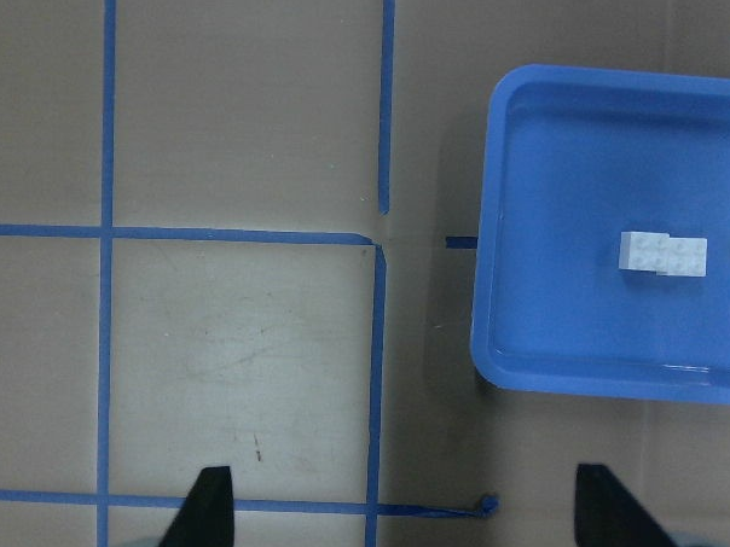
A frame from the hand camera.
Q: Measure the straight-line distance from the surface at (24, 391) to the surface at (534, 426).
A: roughly 17.8 in
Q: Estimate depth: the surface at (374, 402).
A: roughly 19.5 in
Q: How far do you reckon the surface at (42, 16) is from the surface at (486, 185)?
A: roughly 16.0 in
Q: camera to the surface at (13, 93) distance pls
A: roughly 19.1 in
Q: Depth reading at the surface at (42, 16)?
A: roughly 18.9 in
